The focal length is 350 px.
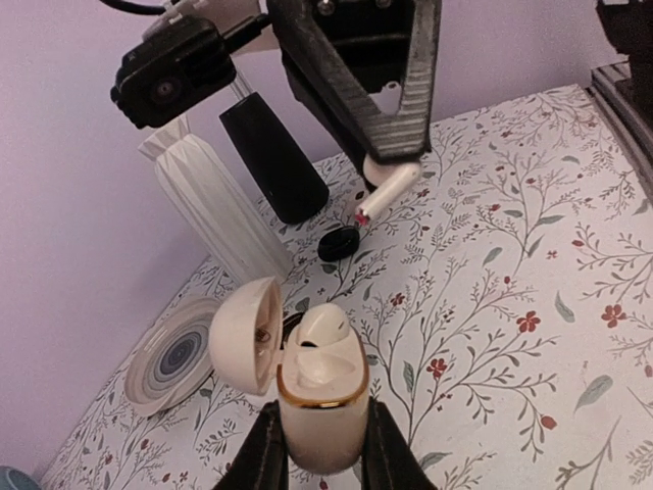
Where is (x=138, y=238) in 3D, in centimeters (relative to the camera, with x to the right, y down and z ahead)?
(-33.7, -0.4, 57.4)

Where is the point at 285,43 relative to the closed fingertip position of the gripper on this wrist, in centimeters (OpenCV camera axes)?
(-1.5, -12.6, 2.2)

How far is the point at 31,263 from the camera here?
417 millimetres

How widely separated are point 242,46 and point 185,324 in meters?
0.426

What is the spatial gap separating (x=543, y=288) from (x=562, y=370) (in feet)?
0.239

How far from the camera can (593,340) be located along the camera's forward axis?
0.171 meters

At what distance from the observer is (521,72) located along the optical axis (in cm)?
52.3

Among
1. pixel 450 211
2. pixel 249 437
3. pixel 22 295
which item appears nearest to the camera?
pixel 249 437

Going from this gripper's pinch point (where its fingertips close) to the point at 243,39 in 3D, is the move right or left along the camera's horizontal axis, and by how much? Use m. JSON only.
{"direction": "left", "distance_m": 0.037}

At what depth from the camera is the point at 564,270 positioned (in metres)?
0.225

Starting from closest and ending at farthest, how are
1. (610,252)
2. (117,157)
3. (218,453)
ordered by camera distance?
(610,252), (218,453), (117,157)

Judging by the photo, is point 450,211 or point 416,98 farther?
point 450,211

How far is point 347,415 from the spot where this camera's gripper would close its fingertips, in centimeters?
2.8

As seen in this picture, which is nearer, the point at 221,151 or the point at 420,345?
the point at 420,345

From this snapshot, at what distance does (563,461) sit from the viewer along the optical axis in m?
0.129

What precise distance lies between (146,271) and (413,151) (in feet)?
1.969

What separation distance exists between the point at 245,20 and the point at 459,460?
0.259 metres

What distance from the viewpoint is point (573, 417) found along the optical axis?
0.145m

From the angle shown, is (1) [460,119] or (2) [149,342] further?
(1) [460,119]

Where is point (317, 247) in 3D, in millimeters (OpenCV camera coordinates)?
(-7, 8, 428)

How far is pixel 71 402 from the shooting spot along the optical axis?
1.393 feet

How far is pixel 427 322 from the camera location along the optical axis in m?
0.269

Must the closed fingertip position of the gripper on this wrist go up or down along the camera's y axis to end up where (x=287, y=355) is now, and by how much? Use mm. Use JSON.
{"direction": "up", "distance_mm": 24}

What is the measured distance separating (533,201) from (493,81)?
38.3 centimetres

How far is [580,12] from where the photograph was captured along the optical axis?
15.67 inches

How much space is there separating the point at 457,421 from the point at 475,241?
17.7 centimetres

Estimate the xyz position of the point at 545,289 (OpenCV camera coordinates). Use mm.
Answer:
(167, 37, 224)
